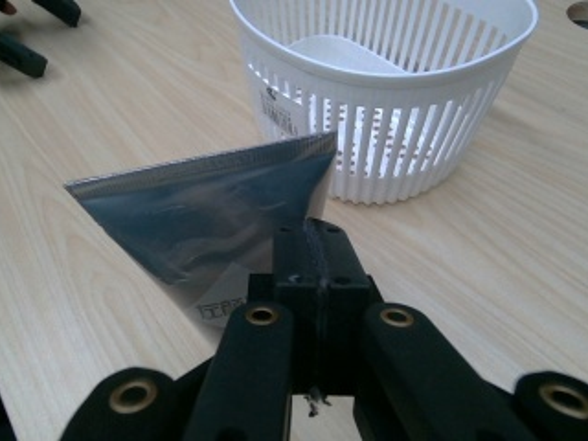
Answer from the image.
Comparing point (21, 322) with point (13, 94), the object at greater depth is point (13, 94).
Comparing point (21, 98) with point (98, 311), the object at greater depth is point (21, 98).
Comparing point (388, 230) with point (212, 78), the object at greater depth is point (212, 78).
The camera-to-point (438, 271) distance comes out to 22.9 centimeters.
